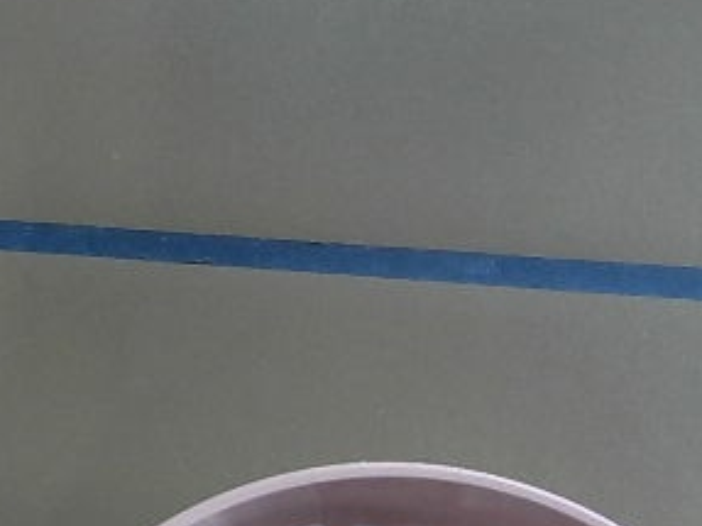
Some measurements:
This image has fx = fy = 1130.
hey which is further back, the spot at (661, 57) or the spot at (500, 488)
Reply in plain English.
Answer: I'd go with the spot at (661, 57).
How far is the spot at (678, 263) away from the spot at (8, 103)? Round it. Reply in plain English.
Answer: Looks like 9 in.
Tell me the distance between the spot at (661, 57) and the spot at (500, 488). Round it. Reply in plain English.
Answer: About 7 in apart.
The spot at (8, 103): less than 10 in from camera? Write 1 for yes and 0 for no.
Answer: 0
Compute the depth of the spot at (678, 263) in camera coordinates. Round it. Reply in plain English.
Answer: 15 in, roughly.
